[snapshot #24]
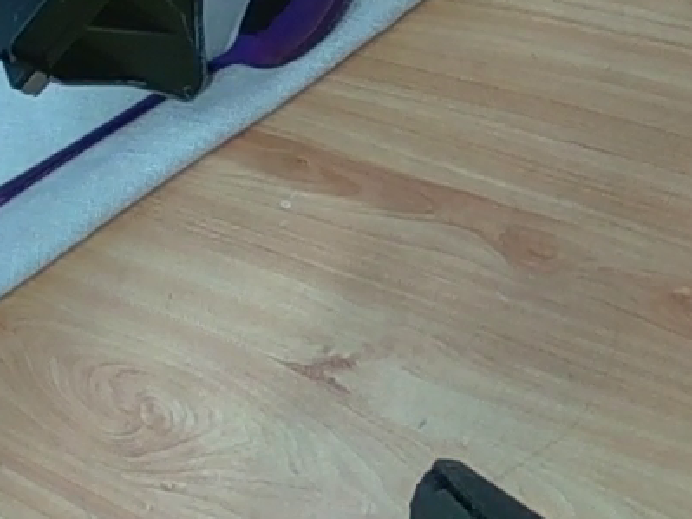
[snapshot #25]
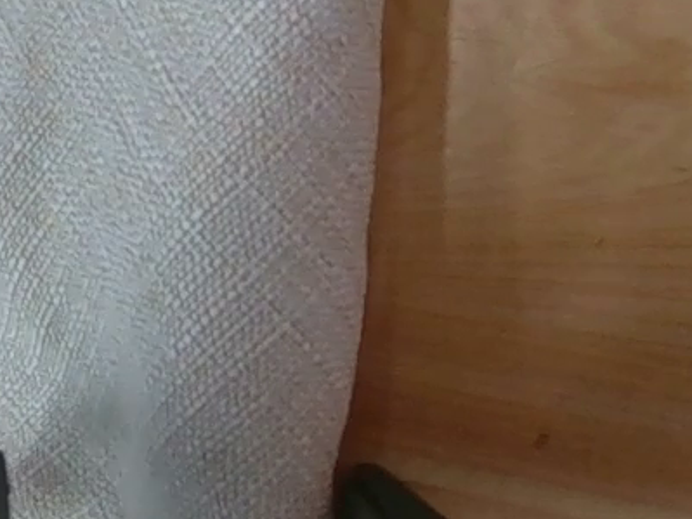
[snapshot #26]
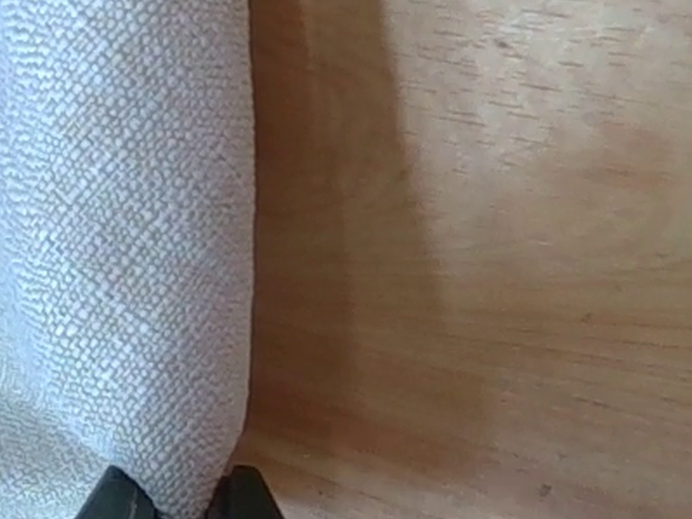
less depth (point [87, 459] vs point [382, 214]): Point [382, 214].
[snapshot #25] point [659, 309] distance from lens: 13.4 centimetres.
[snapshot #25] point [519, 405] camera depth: 14.2 centimetres.
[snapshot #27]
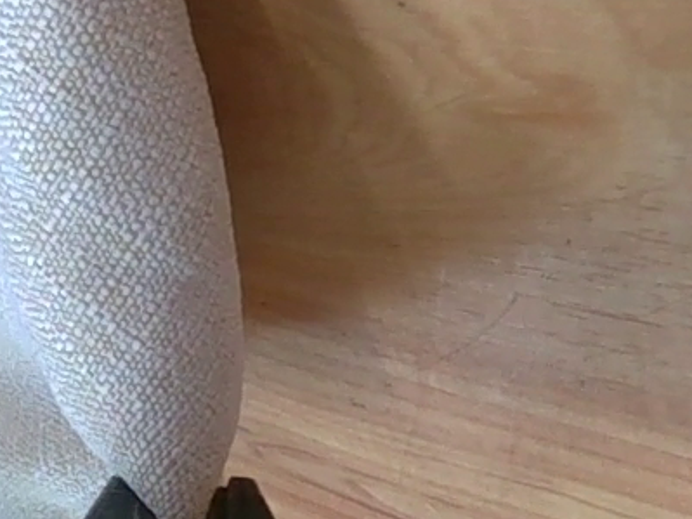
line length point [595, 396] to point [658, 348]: 1.5 centimetres.
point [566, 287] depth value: 13.4 centimetres.
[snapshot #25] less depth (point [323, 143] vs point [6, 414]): Point [323, 143].
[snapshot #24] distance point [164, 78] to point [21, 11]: 8.4 centimetres.
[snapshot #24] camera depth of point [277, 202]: 39.4 centimetres.
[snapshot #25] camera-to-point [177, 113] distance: 12.7 centimetres.
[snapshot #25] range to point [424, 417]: 14.7 centimetres.
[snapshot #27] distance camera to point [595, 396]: 14.7 centimetres.
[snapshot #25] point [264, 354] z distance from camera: 12.9 centimetres.
